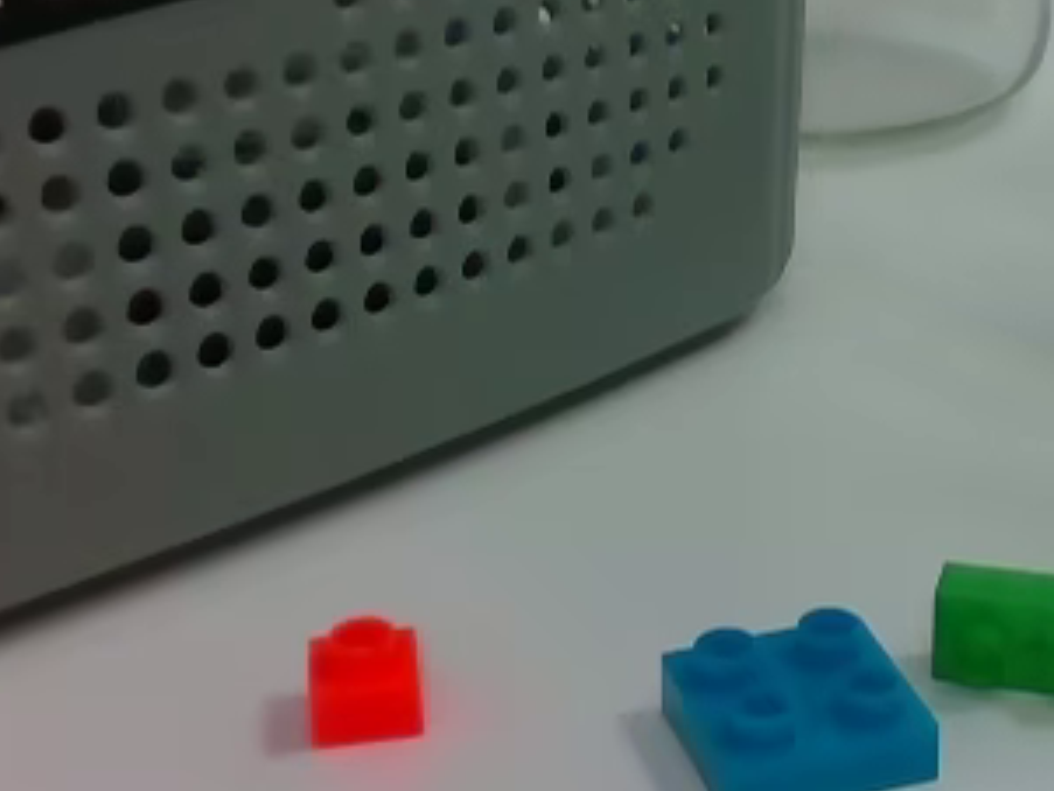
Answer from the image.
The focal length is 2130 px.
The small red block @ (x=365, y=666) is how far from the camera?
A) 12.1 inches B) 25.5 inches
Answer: A)
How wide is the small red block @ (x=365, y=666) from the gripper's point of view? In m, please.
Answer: 0.015 meters
